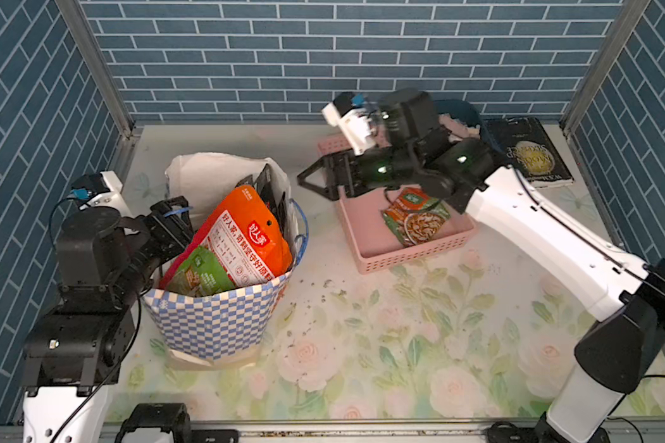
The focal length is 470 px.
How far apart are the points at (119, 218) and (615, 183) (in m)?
1.071
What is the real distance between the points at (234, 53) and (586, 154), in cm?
93.6
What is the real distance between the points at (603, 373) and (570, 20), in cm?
82.0
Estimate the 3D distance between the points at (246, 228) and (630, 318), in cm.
53.3
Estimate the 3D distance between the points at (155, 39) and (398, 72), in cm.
57.8
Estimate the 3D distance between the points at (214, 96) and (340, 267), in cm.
55.9
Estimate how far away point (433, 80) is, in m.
1.162
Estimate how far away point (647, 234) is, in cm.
98.1
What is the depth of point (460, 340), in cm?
87.7
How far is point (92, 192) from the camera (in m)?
0.563
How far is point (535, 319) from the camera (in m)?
0.906
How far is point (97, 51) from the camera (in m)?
1.082
